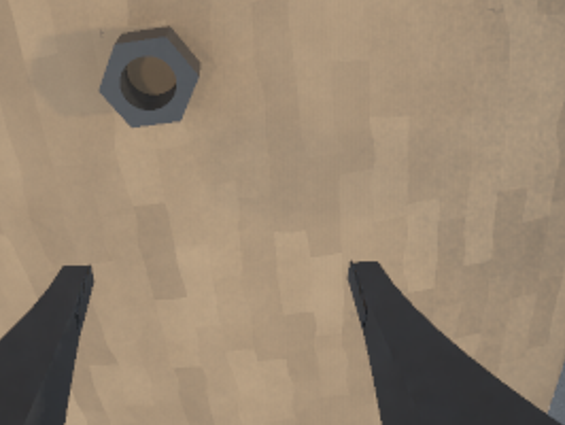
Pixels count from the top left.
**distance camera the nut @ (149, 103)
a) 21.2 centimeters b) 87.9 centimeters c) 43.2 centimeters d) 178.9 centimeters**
a)

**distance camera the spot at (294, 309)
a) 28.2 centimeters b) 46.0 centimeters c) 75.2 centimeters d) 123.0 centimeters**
a)

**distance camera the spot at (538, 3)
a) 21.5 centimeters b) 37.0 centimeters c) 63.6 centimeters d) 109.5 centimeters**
a)

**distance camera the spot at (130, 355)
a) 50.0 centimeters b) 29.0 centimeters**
b)

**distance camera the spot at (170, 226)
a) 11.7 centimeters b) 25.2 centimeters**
b)

